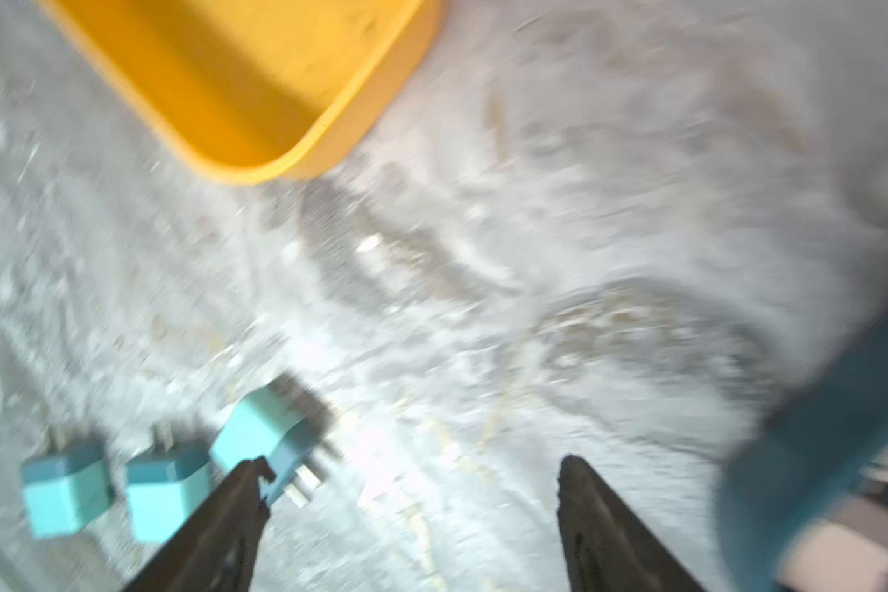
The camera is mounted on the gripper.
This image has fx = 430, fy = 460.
the teal plug at (67, 484) left or right of hand: Left
approach-axis distance from the fingertips to the teal plug at (67, 484): 11.1 cm
